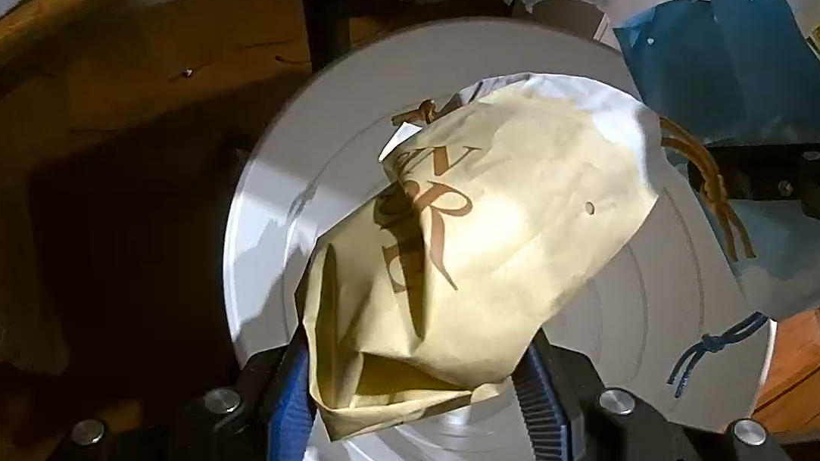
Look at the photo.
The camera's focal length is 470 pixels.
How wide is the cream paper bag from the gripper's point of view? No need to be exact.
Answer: 4 cm.
